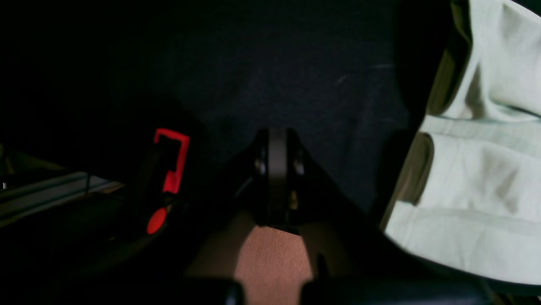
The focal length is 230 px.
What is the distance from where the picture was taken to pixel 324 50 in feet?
0.57

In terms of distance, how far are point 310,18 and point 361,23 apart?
0.04m

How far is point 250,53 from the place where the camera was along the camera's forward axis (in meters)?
0.18

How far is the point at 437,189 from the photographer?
15.6 centimetres

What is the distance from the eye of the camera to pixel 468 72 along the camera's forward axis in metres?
0.14

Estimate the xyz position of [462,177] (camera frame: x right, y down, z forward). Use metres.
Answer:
(0.130, 0.016, 0.158)

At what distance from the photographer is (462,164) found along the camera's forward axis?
6.12 inches

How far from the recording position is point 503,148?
15.4cm

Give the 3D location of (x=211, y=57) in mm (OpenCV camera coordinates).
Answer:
(-54, -82, 193)

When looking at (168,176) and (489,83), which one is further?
(168,176)

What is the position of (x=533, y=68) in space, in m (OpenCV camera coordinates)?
(0.169, -0.056, 0.146)

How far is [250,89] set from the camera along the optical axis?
19.0cm

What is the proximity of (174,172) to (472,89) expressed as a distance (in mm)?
232

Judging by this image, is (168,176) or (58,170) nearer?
(168,176)

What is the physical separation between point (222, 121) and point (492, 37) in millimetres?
199

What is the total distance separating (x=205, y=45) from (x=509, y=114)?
0.23m

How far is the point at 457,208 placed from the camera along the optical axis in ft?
0.54

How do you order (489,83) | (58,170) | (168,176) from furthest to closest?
(58,170)
(168,176)
(489,83)

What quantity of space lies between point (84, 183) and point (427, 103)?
2.113 ft

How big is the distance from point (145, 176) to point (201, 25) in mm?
132

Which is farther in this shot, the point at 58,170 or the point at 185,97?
the point at 58,170

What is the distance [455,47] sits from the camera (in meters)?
0.15

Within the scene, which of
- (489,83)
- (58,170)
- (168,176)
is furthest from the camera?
(58,170)
